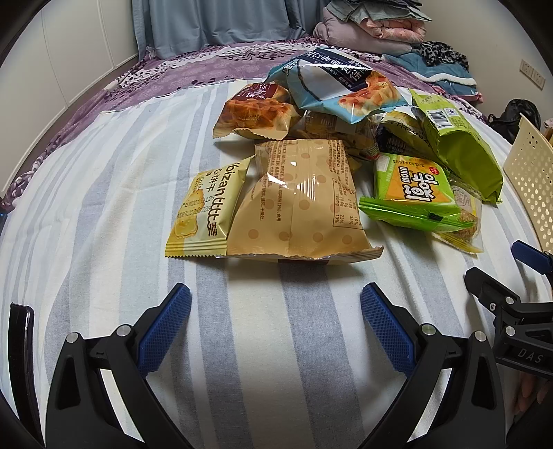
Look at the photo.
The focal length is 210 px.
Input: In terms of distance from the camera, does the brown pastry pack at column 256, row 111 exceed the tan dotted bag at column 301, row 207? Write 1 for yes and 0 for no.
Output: 1
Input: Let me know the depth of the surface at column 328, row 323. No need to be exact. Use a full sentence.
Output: From the lens, the surface at column 328, row 323 is about 0.10 m away.
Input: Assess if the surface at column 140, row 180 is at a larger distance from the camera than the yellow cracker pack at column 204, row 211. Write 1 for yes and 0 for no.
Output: 1
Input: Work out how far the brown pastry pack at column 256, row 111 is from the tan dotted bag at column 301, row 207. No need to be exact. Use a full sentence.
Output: The distance separating the brown pastry pack at column 256, row 111 and the tan dotted bag at column 301, row 207 is roughly 0.09 m.
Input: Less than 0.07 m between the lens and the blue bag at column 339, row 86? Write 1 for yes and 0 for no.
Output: 0
